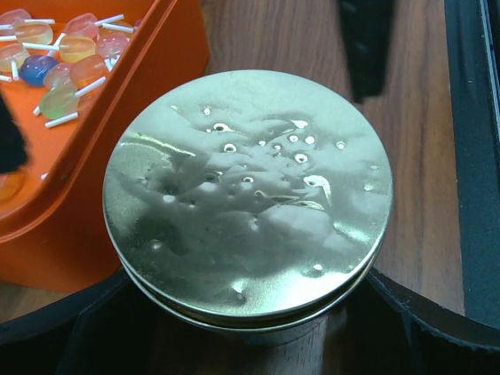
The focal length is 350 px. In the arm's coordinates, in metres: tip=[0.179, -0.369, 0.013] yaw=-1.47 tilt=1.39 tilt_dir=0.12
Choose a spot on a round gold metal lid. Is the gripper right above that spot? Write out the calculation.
Round gold metal lid: pixel (248, 187)
Going straight down, the gripper lands at: (255, 263)
Error right in the image ≈ 0.005 m, ignoring height (the point only appears left of the landing spot because of the viewpoint)
Error up in the image ≈ -0.002 m
Image right, in the arm's axes = (cos(yaw), sin(yaw)) = (cos(-1.47), sin(-1.47)) = (0.101, -0.995)
Image up, in the arm's axes = (-sin(yaw), cos(yaw)) = (0.995, 0.101)
Move = error right × image right + error up × image up = 0.005 × (0.101, -0.995) + (-0.002) × (0.995, 0.101) = (-0.001, -0.005) m
Target = tip + move = (0.179, -0.369) + (-0.001, -0.005) = (0.178, -0.374) m
Length of the move = √((-0.001)² + (-0.005)²) = 0.005 m
Lined up (within 0.02 m)? 0.005 < 0.02, so yes
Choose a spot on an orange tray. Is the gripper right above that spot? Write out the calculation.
Orange tray: pixel (47, 241)
Going straight down, the gripper lands at: (255, 263)
Error right in the image ≈ -0.066 m
Error up in the image ≈ -0.006 m, ignoring height (the point only appears above the landing spot because of the viewpoint)
Image right, in the arm's axes = (cos(yaw), sin(yaw)) = (cos(-1.47), sin(-1.47)) = (0.101, -0.995)
Image up, in the arm's axes = (-sin(yaw), cos(yaw)) = (0.995, 0.101)
Move = error right × image right + error up × image up = -0.066 × (0.101, -0.995) + (-0.006) × (0.995, 0.101) = (-0.013, 0.065) m
Target = tip + move = (0.179, -0.369) + (-0.013, 0.065) = (0.166, -0.304) m
Length of the move = √((-0.013)² + 0.065²) = 0.066 m
Lined up (within 0.02 m)? 0.066 ≥ 0.02, so no
